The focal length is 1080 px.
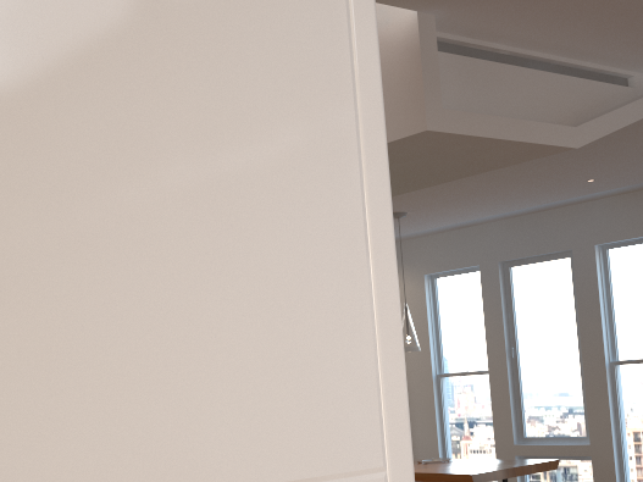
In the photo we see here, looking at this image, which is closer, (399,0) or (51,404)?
(51,404)

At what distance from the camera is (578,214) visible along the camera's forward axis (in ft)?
30.3

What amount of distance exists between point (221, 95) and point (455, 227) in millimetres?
9460

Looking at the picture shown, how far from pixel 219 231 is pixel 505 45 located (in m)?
3.89

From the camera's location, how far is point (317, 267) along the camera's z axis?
2.78 ft

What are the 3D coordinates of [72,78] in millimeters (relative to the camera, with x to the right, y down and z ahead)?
(-167, -108, 738)

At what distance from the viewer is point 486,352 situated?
1017 centimetres

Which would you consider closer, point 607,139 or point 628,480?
point 607,139

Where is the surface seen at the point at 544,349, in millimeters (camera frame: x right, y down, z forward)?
(1994, 970, 9583)

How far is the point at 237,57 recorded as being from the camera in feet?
2.72

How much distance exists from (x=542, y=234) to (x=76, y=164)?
9.06 meters

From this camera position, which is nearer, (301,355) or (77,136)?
(77,136)

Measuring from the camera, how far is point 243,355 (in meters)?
0.79

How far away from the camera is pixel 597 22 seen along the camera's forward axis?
4.30 m

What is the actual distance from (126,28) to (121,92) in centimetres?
5

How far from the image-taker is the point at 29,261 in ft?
2.29

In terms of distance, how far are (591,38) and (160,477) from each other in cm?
409

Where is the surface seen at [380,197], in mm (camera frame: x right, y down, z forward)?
(49, -36, 900)

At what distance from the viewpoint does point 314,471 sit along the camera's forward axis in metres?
0.82

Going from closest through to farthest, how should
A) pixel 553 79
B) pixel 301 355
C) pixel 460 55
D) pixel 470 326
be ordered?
pixel 301 355 < pixel 460 55 < pixel 553 79 < pixel 470 326

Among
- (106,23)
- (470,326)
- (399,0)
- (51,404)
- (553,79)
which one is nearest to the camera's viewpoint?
(51,404)

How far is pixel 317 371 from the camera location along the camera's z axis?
83 centimetres

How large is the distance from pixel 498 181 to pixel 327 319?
5980 mm
